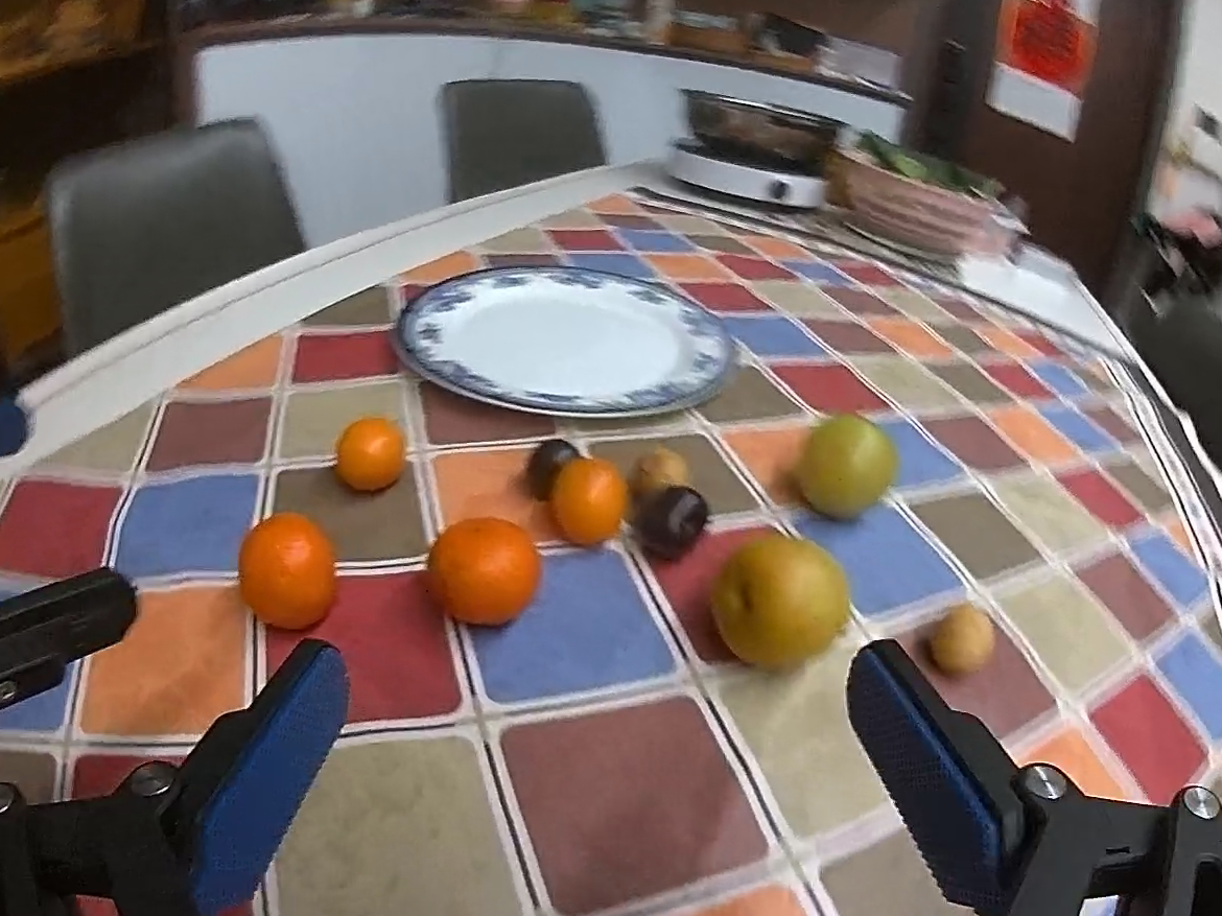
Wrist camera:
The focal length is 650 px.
Is the pixel column number of the small brown fruit at pixel (961, 638) higher than that of the image's centre column? Answer: yes
Would you need to add to the small brown fruit at pixel (961, 638)'s x-coordinate to reach the centre's x? Answer: no
